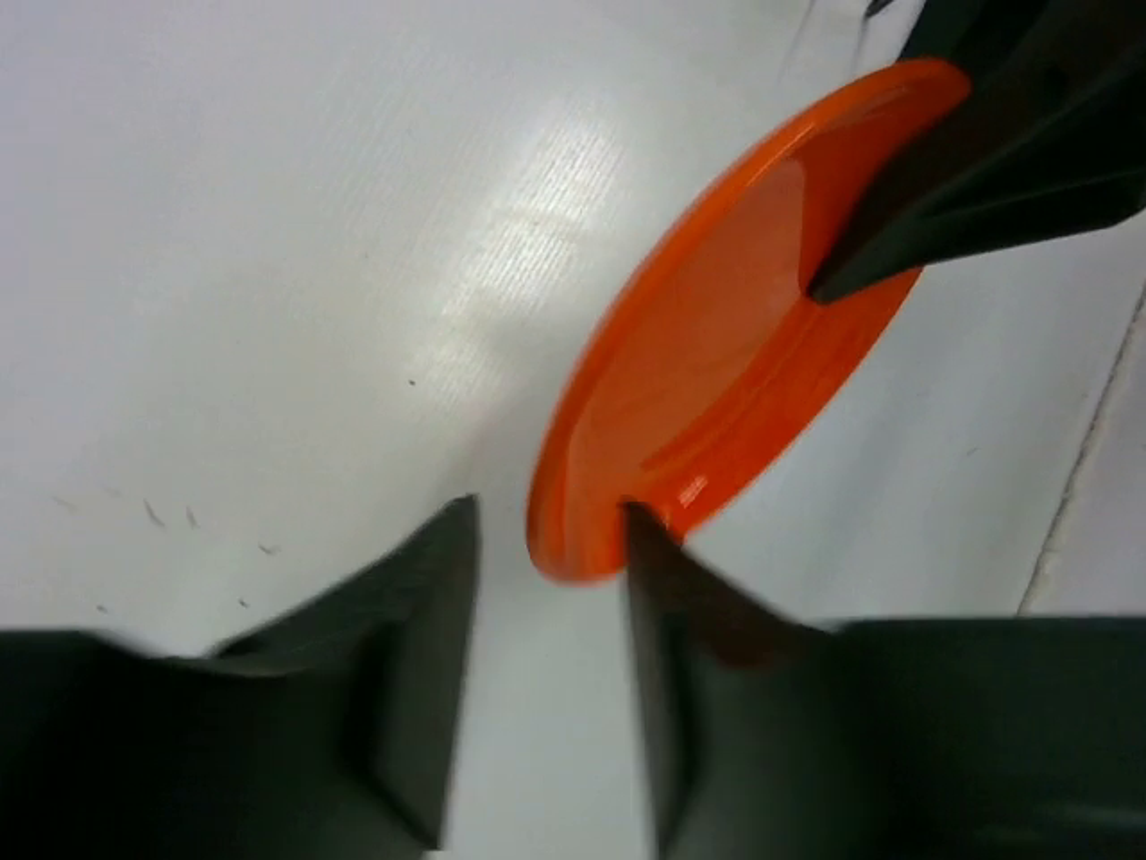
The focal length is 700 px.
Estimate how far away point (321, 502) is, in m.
0.36
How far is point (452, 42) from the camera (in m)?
0.38
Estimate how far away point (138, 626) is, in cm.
33.5
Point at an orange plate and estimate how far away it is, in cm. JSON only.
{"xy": [713, 359], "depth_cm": 18.8}
